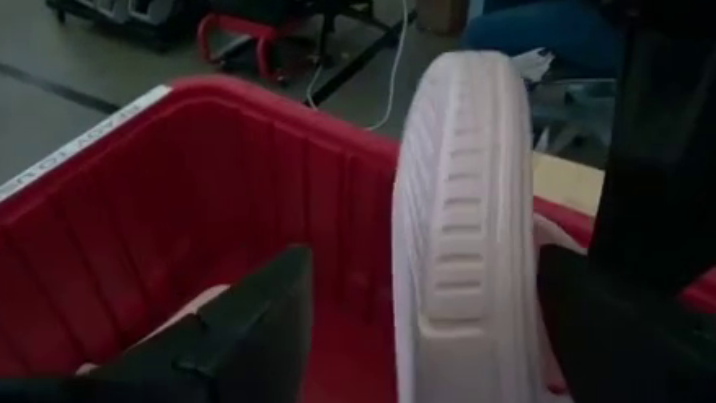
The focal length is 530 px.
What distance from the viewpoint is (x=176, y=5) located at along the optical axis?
109.68 inches

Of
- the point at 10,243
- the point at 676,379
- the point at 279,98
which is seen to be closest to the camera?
the point at 676,379

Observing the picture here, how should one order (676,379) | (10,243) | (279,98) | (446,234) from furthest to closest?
(279,98), (10,243), (446,234), (676,379)

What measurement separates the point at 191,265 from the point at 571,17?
4.664ft

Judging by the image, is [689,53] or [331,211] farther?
[331,211]

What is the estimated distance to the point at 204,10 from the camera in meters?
2.827

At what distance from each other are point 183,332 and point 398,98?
7.703 ft

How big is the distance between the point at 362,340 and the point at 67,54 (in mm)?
2921

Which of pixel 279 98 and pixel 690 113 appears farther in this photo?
pixel 279 98

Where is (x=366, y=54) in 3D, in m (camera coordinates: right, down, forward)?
(0.043, -0.747, 2.661)

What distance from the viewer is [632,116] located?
12.1 centimetres

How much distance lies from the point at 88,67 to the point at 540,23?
223.3 centimetres

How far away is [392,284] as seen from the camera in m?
0.438

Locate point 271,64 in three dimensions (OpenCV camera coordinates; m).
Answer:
(-0.408, -0.650, 2.500)

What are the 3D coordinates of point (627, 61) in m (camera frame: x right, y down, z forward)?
(0.069, -0.036, 0.131)

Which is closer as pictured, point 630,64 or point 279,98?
point 630,64

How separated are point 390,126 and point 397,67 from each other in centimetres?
47.6

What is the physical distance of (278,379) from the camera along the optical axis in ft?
0.265

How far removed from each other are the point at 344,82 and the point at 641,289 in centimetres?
247.8

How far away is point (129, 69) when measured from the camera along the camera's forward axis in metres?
2.671

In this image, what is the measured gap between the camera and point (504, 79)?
4.43 inches

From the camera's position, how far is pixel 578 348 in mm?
88

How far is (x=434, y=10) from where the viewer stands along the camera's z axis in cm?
264.0
